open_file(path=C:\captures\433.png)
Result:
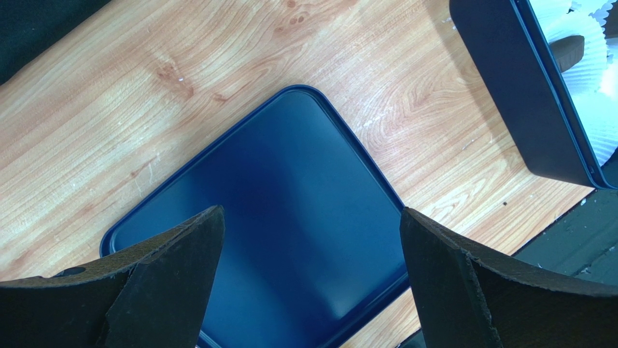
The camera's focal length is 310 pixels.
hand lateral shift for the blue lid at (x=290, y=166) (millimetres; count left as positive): 16
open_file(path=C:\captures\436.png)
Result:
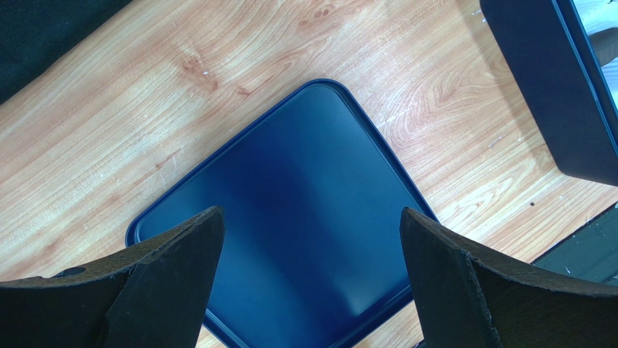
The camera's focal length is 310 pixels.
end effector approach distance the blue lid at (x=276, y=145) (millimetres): 76
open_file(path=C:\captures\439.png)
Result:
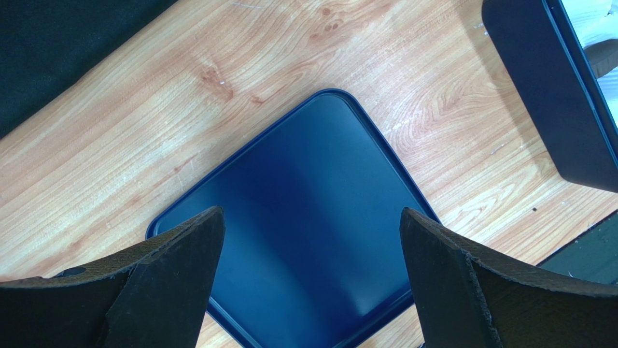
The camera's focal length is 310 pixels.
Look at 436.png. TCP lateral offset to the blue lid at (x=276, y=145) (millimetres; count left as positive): 26
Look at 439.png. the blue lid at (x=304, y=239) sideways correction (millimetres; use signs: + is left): 6
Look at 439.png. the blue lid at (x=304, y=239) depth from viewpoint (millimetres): 249
